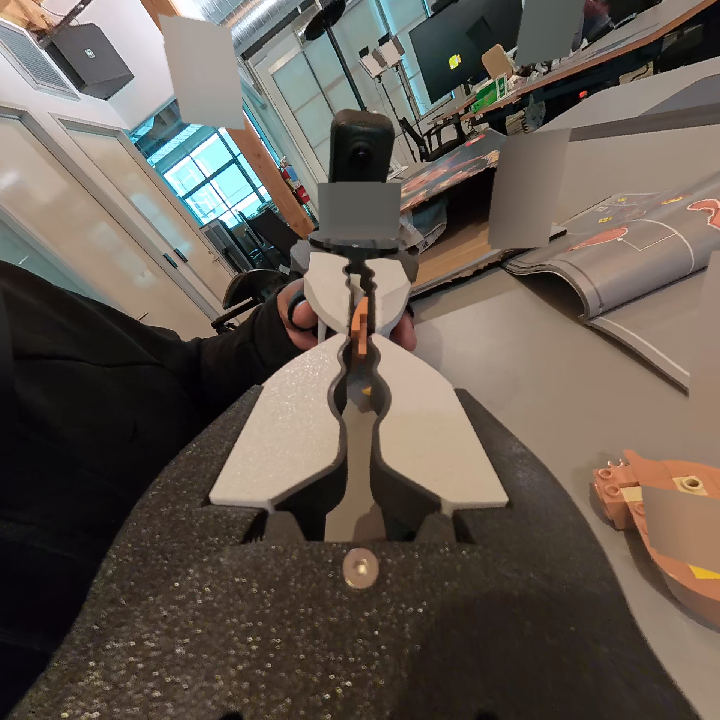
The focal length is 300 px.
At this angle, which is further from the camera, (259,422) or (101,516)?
(101,516)

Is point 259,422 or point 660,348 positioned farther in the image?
point 660,348

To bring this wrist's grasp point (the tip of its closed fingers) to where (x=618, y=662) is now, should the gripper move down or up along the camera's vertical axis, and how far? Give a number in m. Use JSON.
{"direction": "down", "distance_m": 0.053}

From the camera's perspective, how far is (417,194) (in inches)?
16.33

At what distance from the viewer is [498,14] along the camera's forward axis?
14.541ft

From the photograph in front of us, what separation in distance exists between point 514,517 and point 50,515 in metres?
0.252

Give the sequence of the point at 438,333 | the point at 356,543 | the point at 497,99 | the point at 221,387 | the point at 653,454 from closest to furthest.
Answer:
the point at 356,543, the point at 653,454, the point at 438,333, the point at 221,387, the point at 497,99

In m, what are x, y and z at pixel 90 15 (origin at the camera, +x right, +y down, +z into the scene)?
(-2.596, -3.327, 2.915)

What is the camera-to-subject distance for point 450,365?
24.7 centimetres

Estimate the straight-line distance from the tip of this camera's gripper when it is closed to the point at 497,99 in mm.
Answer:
3846

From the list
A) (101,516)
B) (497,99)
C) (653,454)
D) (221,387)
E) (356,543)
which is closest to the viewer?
(356,543)

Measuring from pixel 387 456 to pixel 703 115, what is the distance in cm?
53.8

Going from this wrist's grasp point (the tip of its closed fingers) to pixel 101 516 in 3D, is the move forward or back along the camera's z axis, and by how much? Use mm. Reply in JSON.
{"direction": "forward", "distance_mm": 55}

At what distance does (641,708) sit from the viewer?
0.123 ft

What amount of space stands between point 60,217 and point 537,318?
3148 millimetres

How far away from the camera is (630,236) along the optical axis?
190 millimetres

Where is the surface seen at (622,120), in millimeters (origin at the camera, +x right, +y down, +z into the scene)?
(383, -350, 441)

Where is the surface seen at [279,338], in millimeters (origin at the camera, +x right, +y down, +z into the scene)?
(-82, -22, 309)

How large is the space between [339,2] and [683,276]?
3.605m

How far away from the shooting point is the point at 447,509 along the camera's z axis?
0.063 m

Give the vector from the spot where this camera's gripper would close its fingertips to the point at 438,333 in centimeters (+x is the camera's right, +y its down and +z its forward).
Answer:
(7.5, -1.6, 14.3)

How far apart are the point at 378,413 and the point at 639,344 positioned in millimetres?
160

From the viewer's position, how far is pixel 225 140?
166.54 inches

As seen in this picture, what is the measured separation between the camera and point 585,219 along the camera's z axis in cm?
29.2

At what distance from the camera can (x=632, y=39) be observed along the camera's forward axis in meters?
1.565

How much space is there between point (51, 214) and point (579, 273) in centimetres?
314.6

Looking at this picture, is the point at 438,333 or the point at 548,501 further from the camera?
the point at 438,333
